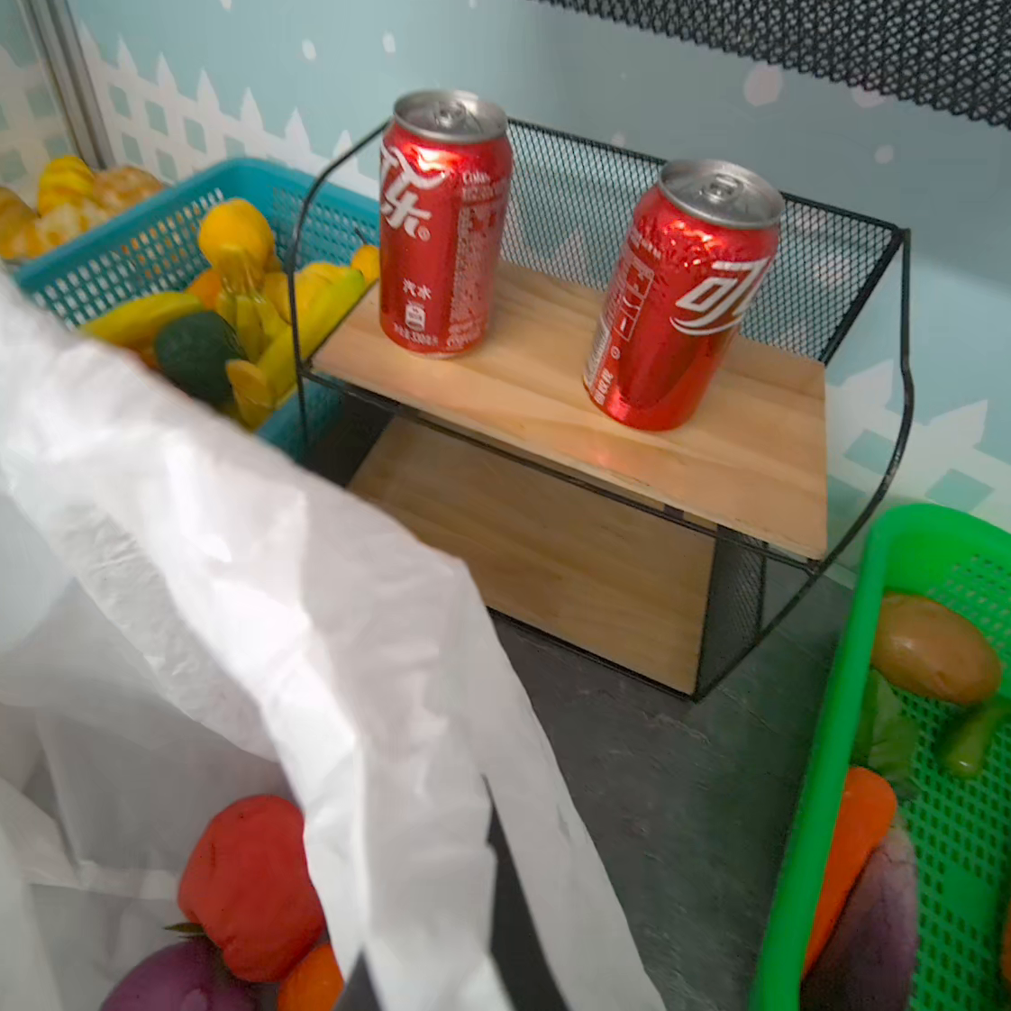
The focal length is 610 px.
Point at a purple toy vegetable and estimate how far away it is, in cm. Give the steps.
Location: (173, 996)
Opposite edges: (115, 987), (250, 987)
Span in pixels = 250 - 115 = 135 px
Real span ≈ 5.2 cm
Distance = focal length × real span / span in pixels = 610 × 5.2 / 135 = 23.5 cm
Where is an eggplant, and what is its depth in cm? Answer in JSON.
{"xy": [862, 930], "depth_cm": 31.1}
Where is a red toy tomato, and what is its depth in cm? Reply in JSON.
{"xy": [250, 884], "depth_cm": 25.4}
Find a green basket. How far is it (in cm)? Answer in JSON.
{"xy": [819, 752], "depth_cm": 31.2}
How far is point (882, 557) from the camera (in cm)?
39.4
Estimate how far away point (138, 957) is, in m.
0.27
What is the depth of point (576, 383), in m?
0.35
